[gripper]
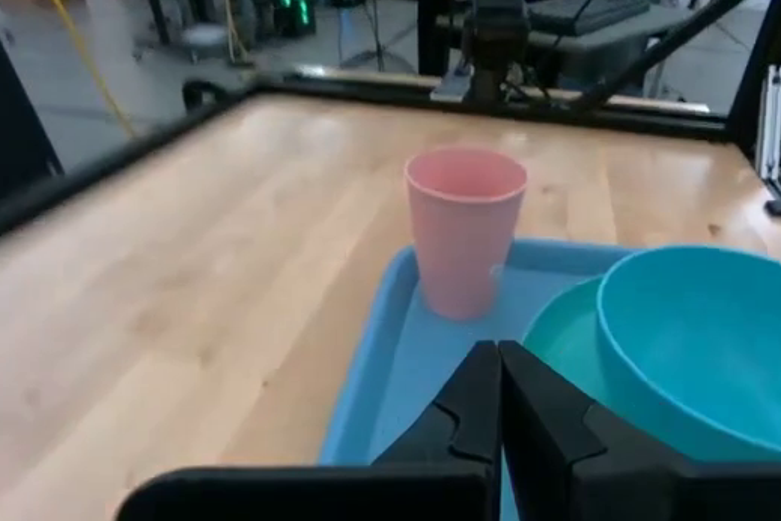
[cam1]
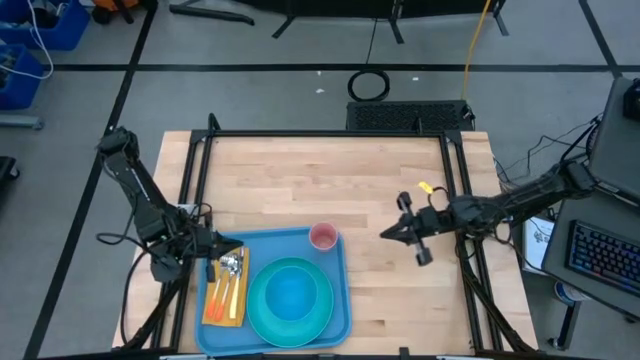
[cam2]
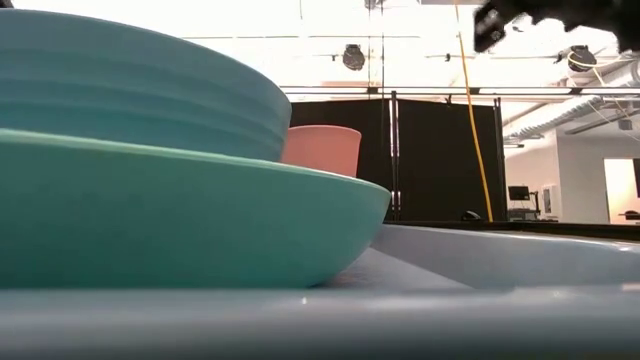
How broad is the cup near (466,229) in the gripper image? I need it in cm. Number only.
6.9
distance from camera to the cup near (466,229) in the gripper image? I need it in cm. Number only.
29.7
